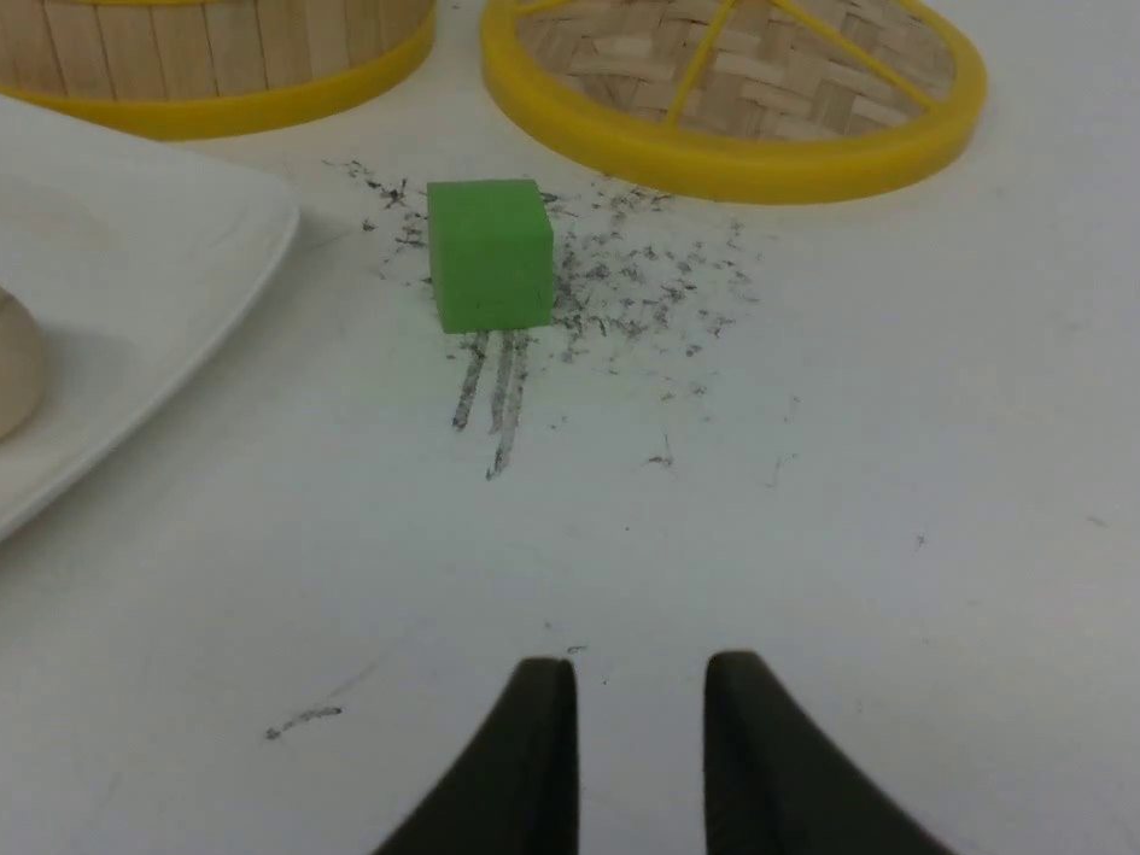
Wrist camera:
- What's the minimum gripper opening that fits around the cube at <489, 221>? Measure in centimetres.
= 3.6
